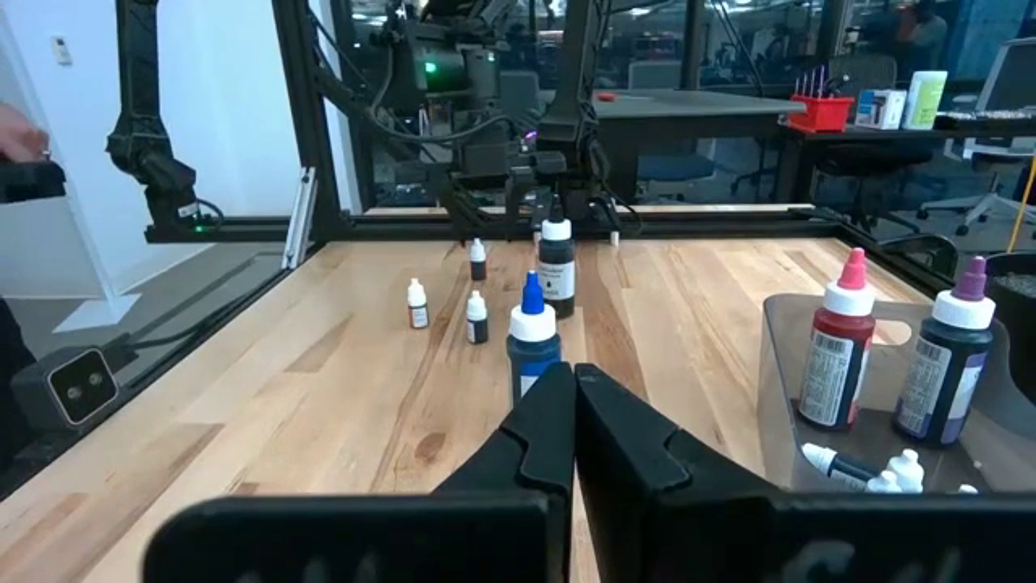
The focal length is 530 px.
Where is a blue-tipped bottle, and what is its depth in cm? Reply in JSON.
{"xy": [534, 340], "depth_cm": 31.4}
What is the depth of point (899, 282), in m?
0.578
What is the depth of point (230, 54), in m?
3.235
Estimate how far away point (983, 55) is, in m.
3.089
